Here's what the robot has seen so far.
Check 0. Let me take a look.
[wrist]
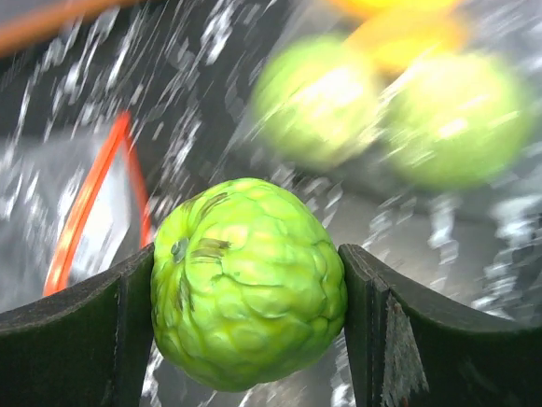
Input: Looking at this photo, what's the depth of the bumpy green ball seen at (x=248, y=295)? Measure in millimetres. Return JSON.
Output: {"estimate_mm": 101}
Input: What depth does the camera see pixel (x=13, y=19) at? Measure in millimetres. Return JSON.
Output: {"estimate_mm": 414}
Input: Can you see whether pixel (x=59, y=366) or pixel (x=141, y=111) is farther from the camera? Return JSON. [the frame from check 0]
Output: {"estimate": "pixel (x=141, y=111)"}
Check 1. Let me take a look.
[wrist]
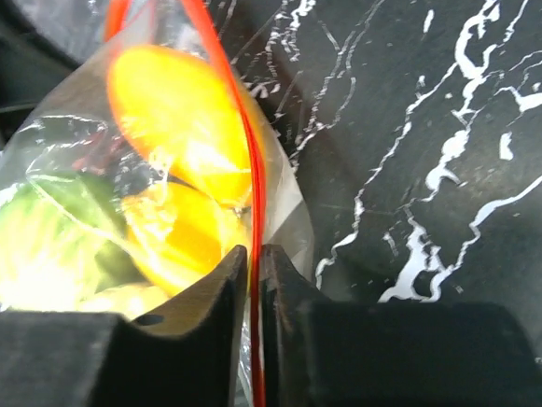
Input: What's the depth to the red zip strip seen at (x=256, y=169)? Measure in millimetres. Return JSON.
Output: {"estimate_mm": 172}
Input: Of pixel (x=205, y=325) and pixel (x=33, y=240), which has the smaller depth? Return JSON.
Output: {"estimate": "pixel (x=205, y=325)"}
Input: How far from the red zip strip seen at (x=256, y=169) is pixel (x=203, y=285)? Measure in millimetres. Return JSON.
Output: {"estimate_mm": 86}
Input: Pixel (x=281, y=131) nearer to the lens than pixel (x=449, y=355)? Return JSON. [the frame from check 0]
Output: {"estimate": false}
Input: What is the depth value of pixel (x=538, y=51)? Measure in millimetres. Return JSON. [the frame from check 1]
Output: {"estimate_mm": 147}
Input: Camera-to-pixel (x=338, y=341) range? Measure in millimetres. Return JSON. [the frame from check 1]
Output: {"estimate_mm": 35}
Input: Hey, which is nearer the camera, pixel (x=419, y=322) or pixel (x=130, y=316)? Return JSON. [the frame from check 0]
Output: {"estimate": "pixel (x=419, y=322)"}
